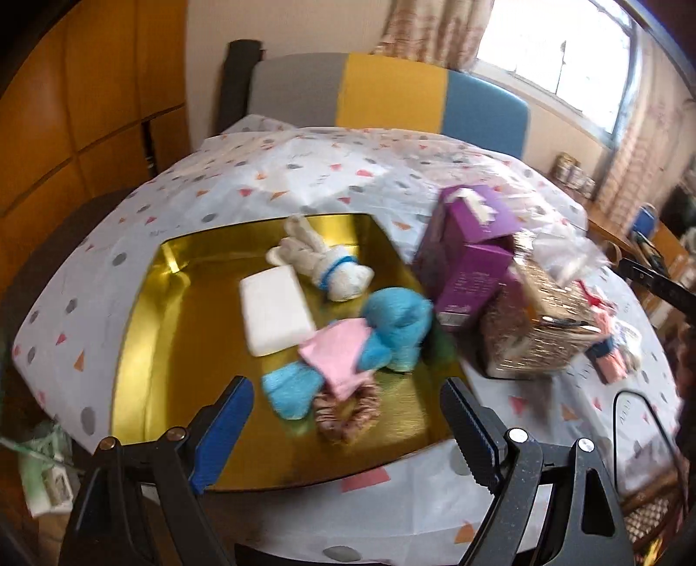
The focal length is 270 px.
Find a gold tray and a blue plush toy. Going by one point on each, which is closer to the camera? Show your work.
Gold tray: at (185, 346), depth ~ 23.8 cm
Blue plush toy: at (399, 315), depth ~ 20.1 cm
Depths: 20.1 < 23.8
Closer: blue plush toy
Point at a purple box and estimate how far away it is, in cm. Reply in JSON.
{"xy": [462, 258], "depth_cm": 20.7}
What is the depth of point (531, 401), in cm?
23.0
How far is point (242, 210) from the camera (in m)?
0.406
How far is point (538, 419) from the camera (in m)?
0.215
